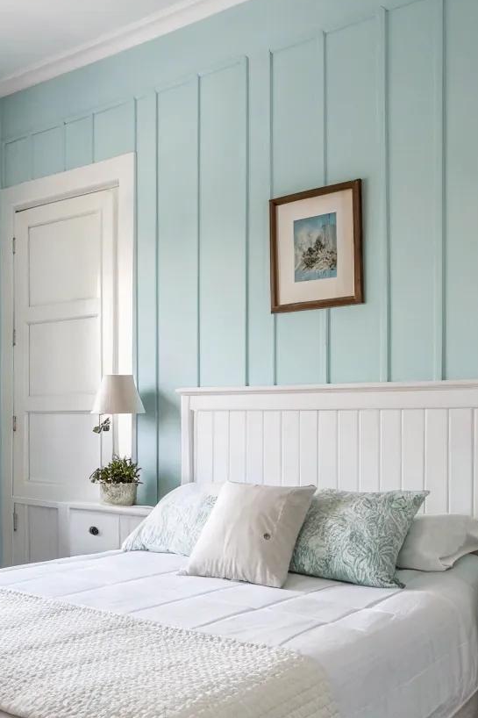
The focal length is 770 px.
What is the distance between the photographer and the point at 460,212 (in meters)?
2.93

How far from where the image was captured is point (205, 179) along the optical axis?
142 inches

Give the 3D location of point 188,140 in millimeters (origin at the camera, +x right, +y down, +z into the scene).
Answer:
(-248, -1025, 3688)

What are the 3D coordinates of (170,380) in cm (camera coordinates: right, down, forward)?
(-33, 11, 368)

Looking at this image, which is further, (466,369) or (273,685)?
(466,369)

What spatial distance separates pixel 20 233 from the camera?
14.3ft

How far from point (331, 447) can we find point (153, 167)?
1669 millimetres

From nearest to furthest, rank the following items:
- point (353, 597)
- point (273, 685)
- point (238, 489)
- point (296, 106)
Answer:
point (273, 685)
point (353, 597)
point (238, 489)
point (296, 106)

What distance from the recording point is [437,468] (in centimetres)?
286

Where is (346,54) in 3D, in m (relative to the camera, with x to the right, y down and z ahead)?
(0.42, -1.22, 3.23)

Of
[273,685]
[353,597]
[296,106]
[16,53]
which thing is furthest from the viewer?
[16,53]

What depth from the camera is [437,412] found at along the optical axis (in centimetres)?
288

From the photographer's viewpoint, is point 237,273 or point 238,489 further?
point 237,273

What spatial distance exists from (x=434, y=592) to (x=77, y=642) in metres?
1.09

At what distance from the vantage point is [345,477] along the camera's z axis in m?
3.06

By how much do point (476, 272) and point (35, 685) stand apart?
6.95 feet

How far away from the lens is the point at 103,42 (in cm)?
398

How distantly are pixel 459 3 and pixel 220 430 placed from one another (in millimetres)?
1896

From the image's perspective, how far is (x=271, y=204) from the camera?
338 centimetres

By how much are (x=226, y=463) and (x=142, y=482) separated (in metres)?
0.56

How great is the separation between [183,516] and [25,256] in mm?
2059

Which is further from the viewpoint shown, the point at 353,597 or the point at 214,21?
the point at 214,21

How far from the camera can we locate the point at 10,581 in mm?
2415
